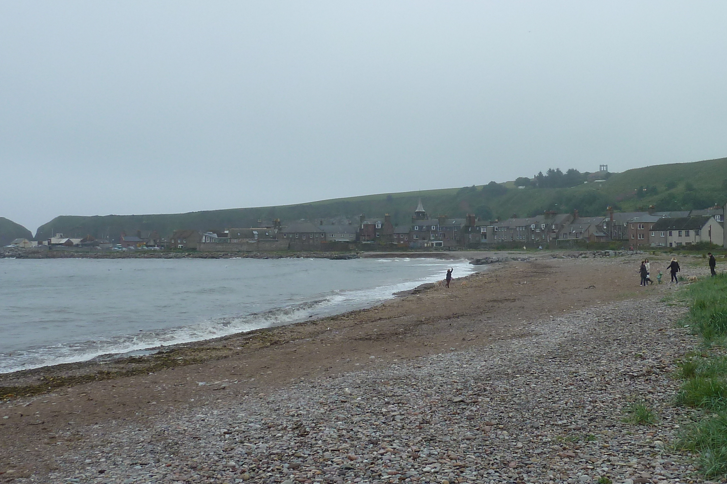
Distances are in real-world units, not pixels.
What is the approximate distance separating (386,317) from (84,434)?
20.5m

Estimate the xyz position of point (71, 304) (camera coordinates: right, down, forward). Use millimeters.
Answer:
(-18449, 4078, 47780)

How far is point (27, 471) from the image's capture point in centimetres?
1148

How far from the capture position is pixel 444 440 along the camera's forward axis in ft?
33.8

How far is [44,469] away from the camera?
11492mm

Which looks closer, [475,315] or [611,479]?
[611,479]

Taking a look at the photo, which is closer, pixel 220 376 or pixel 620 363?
pixel 620 363

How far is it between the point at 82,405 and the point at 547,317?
17.9 m

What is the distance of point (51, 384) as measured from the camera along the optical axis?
2005cm

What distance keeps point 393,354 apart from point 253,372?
13.1ft

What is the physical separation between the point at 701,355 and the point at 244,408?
31.9 feet

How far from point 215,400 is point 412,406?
5.14 m

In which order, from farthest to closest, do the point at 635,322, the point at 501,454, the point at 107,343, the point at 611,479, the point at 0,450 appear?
the point at 107,343 → the point at 635,322 → the point at 0,450 → the point at 501,454 → the point at 611,479

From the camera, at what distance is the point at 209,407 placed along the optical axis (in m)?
15.2

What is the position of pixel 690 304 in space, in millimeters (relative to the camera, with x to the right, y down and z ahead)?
(12894, 2502, 26191)

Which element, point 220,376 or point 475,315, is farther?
point 475,315

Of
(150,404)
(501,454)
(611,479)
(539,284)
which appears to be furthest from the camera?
(539,284)

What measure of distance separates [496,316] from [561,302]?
626 centimetres

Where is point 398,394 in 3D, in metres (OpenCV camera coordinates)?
(0.75, 3.08, 14.07)

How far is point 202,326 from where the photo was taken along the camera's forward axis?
34.0 m

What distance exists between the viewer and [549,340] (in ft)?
66.7

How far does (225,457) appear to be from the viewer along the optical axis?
419 inches

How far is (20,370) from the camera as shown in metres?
23.1
